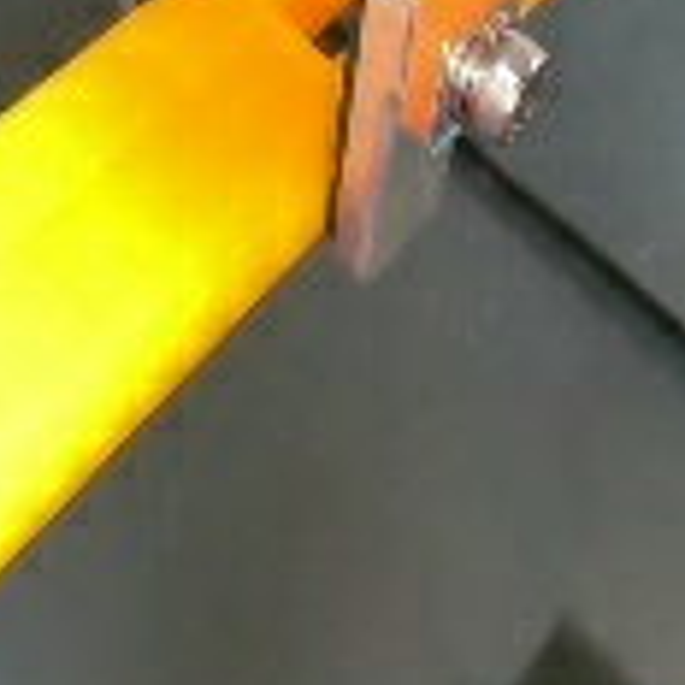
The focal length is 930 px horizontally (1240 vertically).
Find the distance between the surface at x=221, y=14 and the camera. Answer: Around 0.153 m
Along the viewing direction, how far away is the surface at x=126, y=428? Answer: Around 0.126 m
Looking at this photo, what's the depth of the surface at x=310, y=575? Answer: Around 0.324 m
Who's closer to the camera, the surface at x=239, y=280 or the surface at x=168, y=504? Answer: The surface at x=239, y=280
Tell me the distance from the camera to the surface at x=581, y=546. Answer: Around 0.343 m
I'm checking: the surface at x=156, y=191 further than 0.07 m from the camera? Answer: Yes
